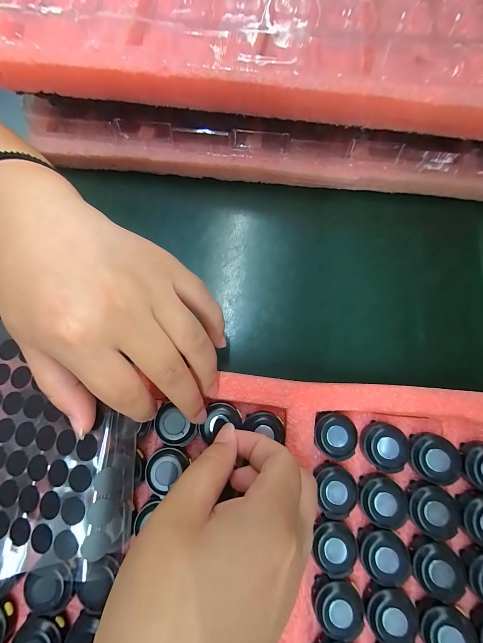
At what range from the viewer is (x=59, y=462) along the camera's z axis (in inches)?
5.85

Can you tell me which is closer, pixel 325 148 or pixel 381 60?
pixel 381 60

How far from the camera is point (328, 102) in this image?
0.185 meters

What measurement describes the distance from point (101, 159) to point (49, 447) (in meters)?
0.236

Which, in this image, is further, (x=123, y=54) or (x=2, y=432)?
(x=123, y=54)

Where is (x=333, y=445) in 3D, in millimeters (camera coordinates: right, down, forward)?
(62, 84, 176)

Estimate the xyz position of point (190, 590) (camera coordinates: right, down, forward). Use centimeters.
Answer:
(-1.7, 9.2, 8.9)

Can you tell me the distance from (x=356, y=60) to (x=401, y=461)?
10.70 inches

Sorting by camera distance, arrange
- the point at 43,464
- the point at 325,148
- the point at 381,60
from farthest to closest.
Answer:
the point at 325,148 > the point at 381,60 > the point at 43,464

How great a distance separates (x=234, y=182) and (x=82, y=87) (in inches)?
5.24

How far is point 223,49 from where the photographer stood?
172mm

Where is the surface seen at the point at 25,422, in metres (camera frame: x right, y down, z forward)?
(-0.131, 0.061, 0.158)

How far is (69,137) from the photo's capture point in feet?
0.761

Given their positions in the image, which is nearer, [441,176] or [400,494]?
[400,494]

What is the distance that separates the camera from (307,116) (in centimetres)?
19.8

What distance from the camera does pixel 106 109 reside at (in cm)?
21.8

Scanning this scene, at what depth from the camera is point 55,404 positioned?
0.135 m

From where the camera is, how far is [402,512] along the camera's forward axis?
166mm

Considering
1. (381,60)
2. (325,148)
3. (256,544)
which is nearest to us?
(256,544)

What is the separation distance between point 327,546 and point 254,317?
0.535 ft

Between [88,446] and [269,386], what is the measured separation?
113mm

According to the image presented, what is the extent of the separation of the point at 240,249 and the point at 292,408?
144 mm

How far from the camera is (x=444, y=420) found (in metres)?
0.182
